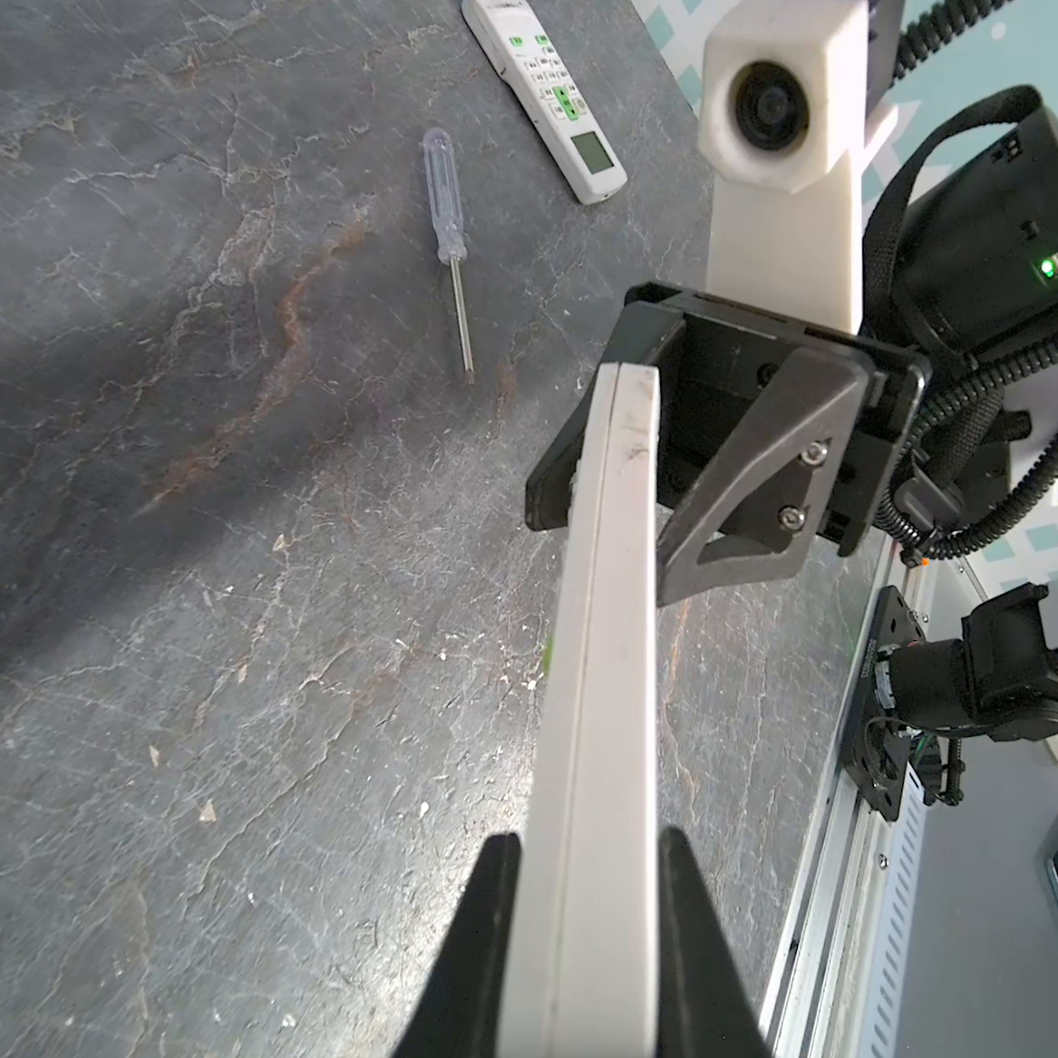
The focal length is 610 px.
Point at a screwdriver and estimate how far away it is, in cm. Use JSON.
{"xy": [438, 149], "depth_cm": 33.7}
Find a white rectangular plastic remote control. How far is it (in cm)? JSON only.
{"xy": [510, 35], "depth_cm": 40.4}
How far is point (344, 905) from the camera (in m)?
0.216
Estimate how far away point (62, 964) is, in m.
0.168
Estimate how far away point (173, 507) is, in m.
0.216
